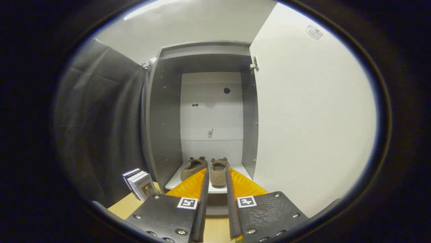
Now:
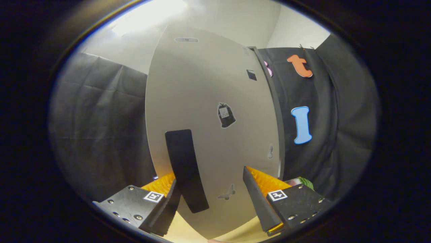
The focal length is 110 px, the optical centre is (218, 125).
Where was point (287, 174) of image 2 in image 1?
hidden
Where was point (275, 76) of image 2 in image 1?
hidden
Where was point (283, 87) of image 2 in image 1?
hidden
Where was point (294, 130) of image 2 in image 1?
hidden
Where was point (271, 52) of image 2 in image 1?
hidden
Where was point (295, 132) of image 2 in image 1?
hidden
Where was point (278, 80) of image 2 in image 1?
hidden
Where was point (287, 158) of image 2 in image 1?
hidden
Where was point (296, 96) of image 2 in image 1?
hidden
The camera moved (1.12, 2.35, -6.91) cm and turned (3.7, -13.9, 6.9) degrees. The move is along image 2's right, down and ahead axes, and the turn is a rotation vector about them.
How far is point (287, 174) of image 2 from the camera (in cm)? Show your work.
In image 1: hidden, so can't triangulate
Depth: about 67.4 cm
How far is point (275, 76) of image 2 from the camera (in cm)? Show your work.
In image 1: hidden, so can't triangulate
Depth: about 68.4 cm
